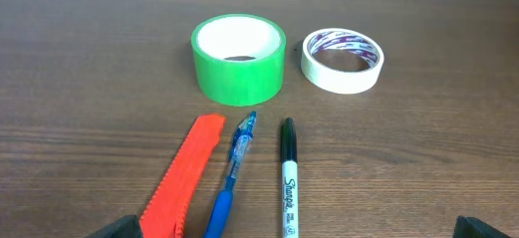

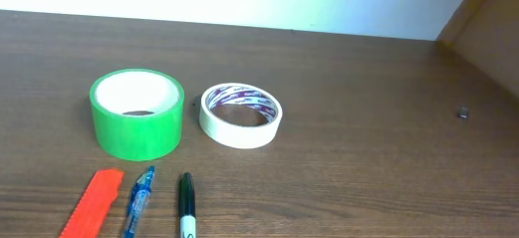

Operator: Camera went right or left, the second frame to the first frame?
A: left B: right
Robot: A
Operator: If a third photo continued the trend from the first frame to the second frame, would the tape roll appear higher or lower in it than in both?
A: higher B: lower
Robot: B
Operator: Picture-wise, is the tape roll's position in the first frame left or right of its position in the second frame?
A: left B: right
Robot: B
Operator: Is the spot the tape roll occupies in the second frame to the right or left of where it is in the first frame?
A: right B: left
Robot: B
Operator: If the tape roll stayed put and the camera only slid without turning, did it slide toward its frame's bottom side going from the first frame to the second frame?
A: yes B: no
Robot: B
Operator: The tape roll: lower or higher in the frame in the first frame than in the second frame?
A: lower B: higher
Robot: B
